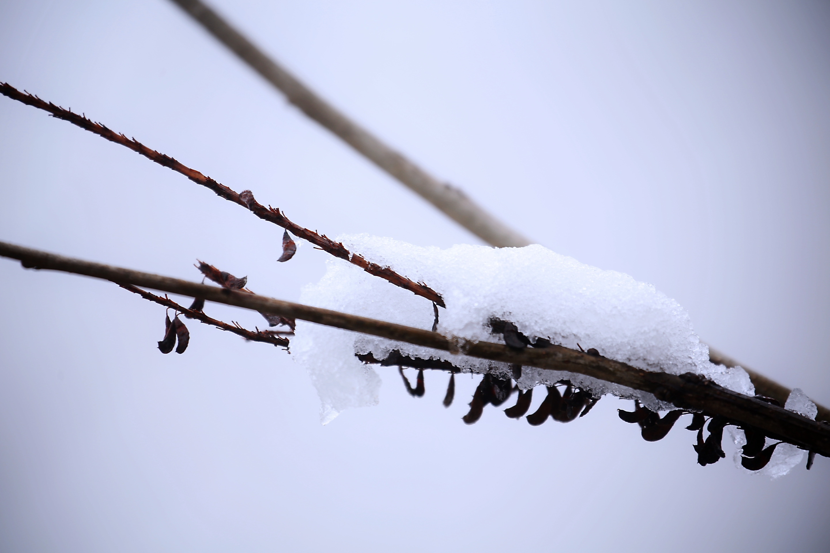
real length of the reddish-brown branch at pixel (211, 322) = 4.3cm
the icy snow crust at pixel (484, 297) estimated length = 11.3cm
